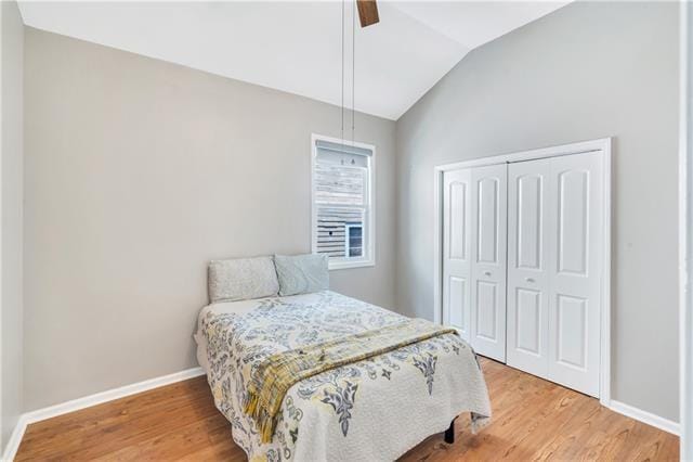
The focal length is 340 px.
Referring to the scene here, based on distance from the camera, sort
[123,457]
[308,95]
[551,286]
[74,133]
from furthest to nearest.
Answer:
1. [308,95]
2. [551,286]
3. [74,133]
4. [123,457]

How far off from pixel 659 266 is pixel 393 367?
6.61 feet

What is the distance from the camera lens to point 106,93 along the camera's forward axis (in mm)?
2584

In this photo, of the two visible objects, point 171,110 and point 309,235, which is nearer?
point 171,110

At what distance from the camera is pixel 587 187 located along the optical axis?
2688 millimetres

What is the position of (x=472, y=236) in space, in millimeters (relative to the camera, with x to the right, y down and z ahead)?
(1294, 61, 3512)

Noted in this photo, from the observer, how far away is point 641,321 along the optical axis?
7.95ft

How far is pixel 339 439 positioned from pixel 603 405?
2256mm

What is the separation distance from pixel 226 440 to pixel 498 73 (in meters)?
3.72

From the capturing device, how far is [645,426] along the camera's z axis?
2.33m

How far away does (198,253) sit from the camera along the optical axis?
300 cm

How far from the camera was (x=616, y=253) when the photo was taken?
2.53 meters

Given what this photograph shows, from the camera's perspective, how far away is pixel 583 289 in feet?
8.96

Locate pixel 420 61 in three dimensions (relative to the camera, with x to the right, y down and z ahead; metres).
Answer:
(0.75, -1.72, 3.47)

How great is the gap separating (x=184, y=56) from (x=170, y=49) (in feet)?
0.38

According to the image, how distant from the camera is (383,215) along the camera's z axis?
4.28 metres

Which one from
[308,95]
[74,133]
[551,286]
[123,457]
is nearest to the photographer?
[123,457]

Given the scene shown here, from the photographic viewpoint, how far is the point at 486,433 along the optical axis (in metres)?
2.22

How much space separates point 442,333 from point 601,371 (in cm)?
144

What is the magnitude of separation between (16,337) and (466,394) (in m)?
2.83

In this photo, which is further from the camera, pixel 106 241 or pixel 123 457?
pixel 106 241

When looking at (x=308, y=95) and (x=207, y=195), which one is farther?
(x=308, y=95)

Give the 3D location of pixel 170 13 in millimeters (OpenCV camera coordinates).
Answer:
(-1281, -1580, 2492)
